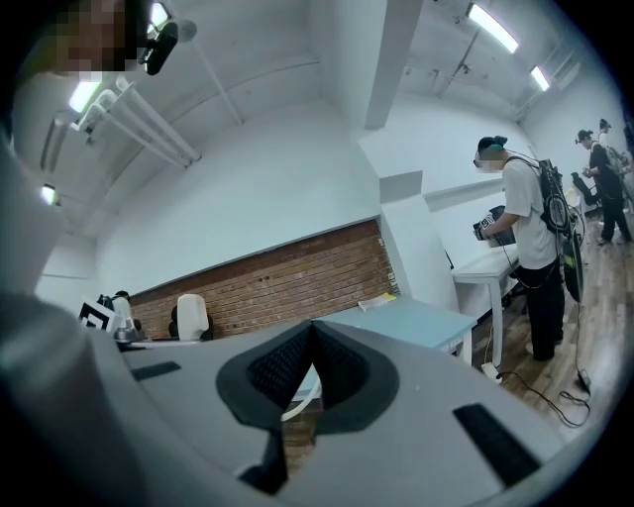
What's the distance to point (201,256) from the camera position? Use a full sentence.
Seen from the camera, point (201,256) lies at a depth of 121 cm.
What's the distance to point (281,223) from the camera position? Use a full sentence.
Seen from the camera, point (281,223) lies at a depth of 119 cm.
What's the distance to point (285,297) from the camera position? Use a full sentence.
Seen from the camera, point (285,297) lies at a depth of 123 cm.
What's the distance to point (327,155) from the camera position? Use a full sentence.
Seen from the camera, point (327,155) lies at a depth of 126 cm.
What's the distance to point (289,138) from the camera position? Use a full sentence.
Seen from the camera, point (289,138) lies at a depth of 133 cm.
What's the distance to point (179,256) from the camera position? Use a full sentence.
Seen from the camera, point (179,256) lies at a depth of 123 cm.
